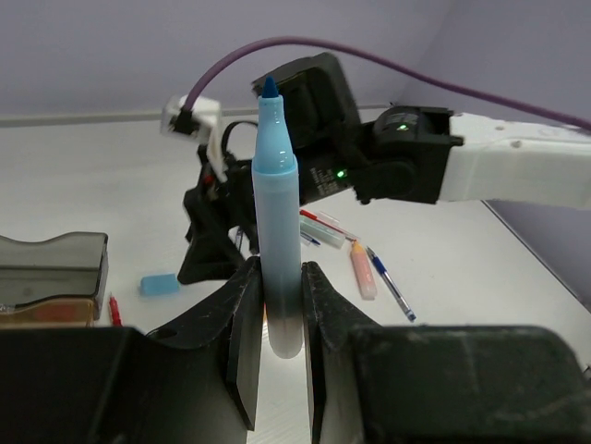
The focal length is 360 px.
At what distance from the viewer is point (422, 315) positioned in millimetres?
549

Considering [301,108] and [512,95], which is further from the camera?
[512,95]

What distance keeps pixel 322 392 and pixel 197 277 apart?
1.150 feet

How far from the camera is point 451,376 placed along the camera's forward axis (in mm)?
31

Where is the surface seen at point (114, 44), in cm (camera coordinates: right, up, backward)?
(-28.7, 28.5, -56.0)

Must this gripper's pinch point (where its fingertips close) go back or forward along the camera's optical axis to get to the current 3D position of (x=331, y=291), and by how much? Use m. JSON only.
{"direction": "back", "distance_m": 0.045}

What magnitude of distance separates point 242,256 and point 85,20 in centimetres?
45.1

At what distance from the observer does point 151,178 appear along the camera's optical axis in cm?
55.2

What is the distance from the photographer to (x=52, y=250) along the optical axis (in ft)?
1.308

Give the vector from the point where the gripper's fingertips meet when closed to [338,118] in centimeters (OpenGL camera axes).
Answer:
(3.8, 10.2, -13.7)

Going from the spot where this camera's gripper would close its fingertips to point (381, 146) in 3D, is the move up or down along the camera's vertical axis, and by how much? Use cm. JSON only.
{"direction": "up", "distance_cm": 8.0}

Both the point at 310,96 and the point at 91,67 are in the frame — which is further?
the point at 91,67

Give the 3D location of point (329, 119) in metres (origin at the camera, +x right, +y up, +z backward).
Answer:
(0.025, 0.086, -0.288)

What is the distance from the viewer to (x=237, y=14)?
0.615 m

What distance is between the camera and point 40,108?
579 mm

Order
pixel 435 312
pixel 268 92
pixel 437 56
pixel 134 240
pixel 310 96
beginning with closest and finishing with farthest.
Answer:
pixel 268 92, pixel 310 96, pixel 134 240, pixel 435 312, pixel 437 56

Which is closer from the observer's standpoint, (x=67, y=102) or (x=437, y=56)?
(x=67, y=102)

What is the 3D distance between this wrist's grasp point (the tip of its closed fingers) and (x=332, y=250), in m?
0.431

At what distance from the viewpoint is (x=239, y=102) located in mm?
760

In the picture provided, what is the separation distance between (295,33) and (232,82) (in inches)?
6.14

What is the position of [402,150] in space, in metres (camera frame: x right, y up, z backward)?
(0.081, 0.060, -0.281)

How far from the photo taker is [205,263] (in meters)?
0.352

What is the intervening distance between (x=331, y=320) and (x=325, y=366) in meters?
0.052

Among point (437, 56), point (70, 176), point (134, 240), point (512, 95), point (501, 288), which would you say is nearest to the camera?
point (134, 240)

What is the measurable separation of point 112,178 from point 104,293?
189mm

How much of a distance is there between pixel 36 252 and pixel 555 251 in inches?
35.82

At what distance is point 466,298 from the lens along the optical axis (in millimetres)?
601
